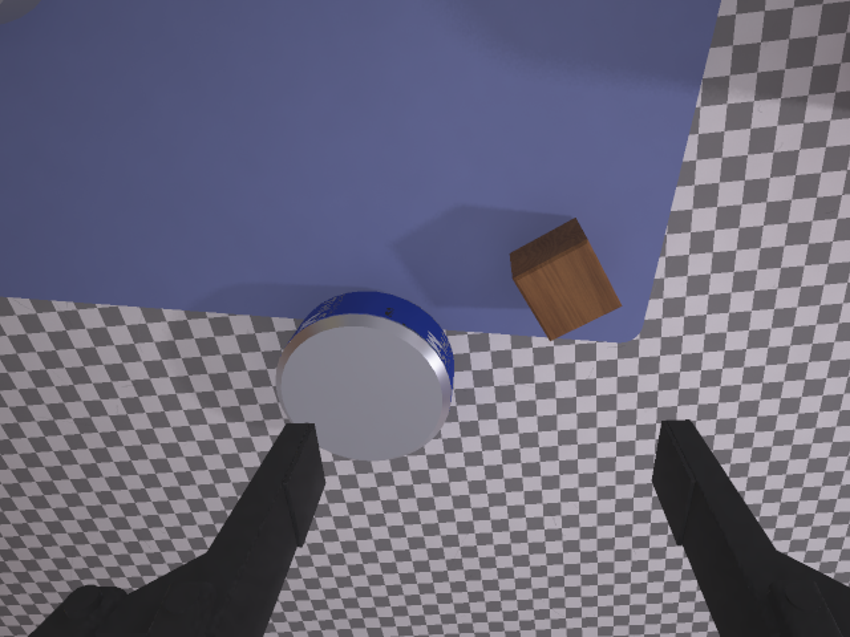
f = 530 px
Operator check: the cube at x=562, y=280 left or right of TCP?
Right.
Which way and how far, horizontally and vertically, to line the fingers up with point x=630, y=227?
Right: 6.8 cm and up: 0.9 cm.
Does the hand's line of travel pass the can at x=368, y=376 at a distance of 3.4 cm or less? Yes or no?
No.
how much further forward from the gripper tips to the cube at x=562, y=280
~11.3 cm.
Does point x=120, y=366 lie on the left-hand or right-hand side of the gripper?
Left.
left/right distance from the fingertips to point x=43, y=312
Left: 23.2 cm.
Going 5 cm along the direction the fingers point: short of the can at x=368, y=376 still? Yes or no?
Yes.
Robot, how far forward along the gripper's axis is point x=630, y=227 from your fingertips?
~14.8 cm.
